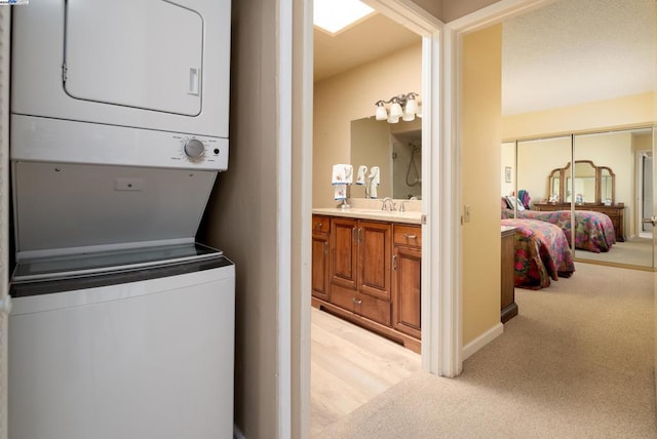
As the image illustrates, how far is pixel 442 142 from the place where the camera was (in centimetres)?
191

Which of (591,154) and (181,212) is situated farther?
(591,154)

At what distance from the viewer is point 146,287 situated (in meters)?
0.93

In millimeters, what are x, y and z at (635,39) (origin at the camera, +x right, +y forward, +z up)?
(2981, 3271, 1747)

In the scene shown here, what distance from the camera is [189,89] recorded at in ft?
3.43

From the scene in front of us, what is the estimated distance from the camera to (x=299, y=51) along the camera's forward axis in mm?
1091

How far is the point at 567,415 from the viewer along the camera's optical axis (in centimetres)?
161

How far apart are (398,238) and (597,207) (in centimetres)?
492

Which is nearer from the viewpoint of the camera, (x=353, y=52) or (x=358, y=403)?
(x=358, y=403)

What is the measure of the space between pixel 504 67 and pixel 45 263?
467 cm

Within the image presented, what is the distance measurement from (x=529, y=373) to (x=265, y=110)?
207 cm

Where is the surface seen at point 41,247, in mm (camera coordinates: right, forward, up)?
(-905, 1064, -89)

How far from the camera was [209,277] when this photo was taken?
1056 millimetres

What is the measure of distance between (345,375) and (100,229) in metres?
1.50

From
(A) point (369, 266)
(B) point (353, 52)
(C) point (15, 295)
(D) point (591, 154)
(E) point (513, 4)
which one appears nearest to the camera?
(C) point (15, 295)

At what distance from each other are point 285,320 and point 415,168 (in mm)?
2412

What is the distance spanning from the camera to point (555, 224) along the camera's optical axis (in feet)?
18.1

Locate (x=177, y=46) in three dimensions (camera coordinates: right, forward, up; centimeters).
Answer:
(-46, 102, 52)

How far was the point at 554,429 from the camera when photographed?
4.99 ft

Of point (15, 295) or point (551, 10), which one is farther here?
point (551, 10)

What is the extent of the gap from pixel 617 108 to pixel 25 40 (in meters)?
6.70

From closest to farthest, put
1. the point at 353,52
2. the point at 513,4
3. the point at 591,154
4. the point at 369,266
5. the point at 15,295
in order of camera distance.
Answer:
1. the point at 15,295
2. the point at 513,4
3. the point at 369,266
4. the point at 353,52
5. the point at 591,154

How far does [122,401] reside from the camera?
90 cm
